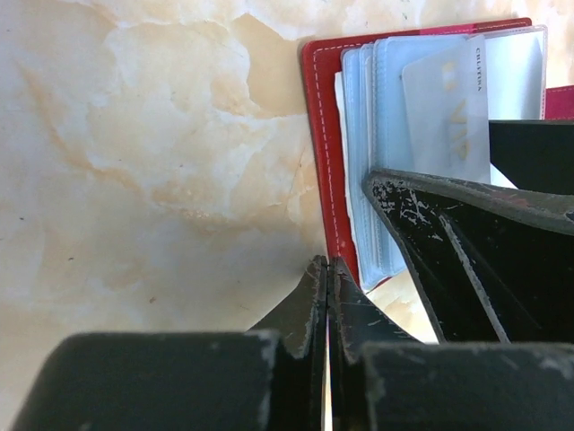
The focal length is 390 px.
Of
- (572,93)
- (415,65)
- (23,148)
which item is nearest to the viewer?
(23,148)

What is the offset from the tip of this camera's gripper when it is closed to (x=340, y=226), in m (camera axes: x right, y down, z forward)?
(0.005, -0.015, 0.003)

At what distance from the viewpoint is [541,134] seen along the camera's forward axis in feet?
0.522

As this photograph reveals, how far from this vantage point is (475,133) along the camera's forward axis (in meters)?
0.165

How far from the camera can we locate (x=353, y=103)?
13.8cm

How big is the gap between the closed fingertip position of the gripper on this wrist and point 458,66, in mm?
98

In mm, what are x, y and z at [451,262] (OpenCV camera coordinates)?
(53, 15, 119)

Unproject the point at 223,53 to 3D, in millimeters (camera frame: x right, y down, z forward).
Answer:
(-18, -48, 116)

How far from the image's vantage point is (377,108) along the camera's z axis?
5.57 inches

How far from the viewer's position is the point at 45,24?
9.3cm

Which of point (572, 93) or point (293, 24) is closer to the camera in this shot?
point (293, 24)

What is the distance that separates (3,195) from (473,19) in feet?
0.659

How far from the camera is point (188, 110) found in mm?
114

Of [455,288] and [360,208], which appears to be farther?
[360,208]

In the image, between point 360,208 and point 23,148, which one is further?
point 360,208

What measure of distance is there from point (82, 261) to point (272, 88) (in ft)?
0.245

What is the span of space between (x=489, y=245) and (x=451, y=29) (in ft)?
0.375

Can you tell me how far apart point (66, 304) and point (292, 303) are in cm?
5.9

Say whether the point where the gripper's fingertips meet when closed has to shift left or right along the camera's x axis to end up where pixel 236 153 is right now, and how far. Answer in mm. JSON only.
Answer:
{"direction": "left", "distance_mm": 32}

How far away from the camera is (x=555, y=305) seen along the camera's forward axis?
0.096 m

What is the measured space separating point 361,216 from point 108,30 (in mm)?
101

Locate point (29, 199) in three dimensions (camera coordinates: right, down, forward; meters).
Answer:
(-0.060, -0.004, 0.097)

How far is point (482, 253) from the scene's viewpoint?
0.110 meters

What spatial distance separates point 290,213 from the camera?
0.140 meters

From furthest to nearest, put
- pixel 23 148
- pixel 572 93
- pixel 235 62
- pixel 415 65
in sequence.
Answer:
pixel 572 93 > pixel 415 65 > pixel 235 62 > pixel 23 148

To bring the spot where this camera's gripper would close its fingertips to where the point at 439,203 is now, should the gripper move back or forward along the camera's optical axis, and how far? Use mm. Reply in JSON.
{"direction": "back", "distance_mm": 30}

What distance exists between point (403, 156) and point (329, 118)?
0.116 feet
